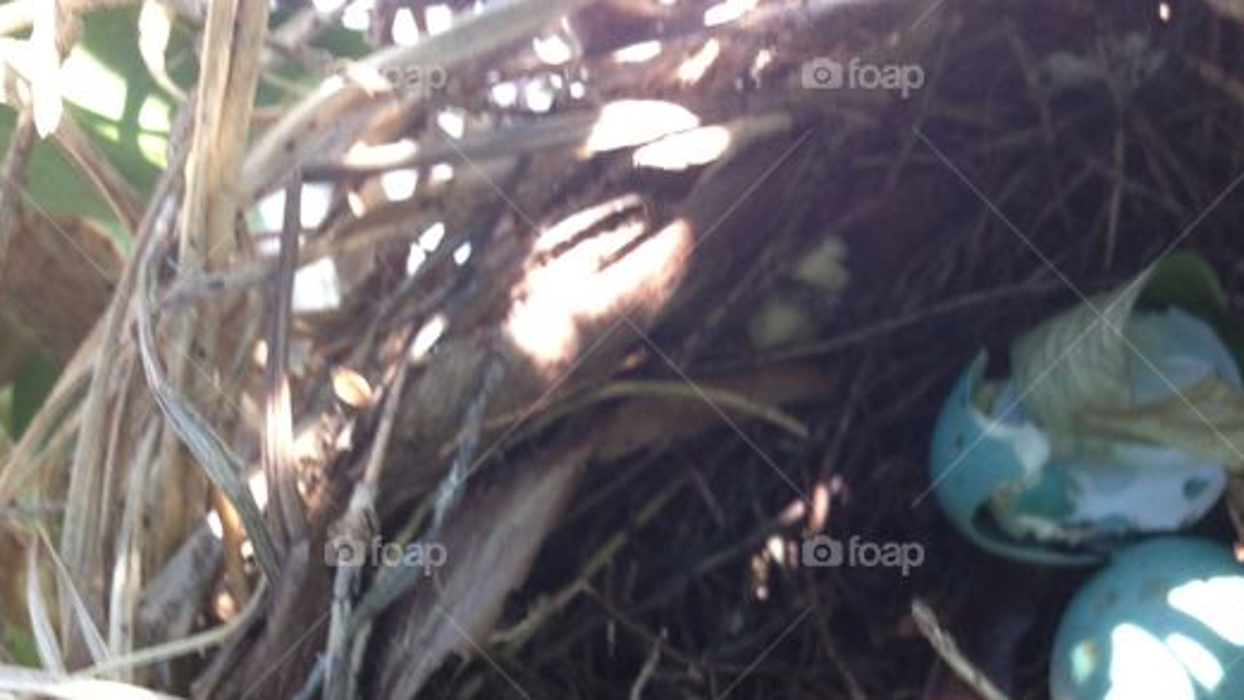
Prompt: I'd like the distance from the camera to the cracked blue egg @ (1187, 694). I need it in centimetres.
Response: 20.3

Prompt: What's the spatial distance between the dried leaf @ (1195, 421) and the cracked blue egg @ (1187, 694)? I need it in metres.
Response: 0.021

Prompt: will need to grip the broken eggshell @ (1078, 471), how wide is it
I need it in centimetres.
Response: 1.8

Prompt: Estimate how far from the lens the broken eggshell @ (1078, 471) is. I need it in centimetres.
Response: 20.9

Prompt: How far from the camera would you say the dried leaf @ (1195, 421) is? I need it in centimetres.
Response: 20.6

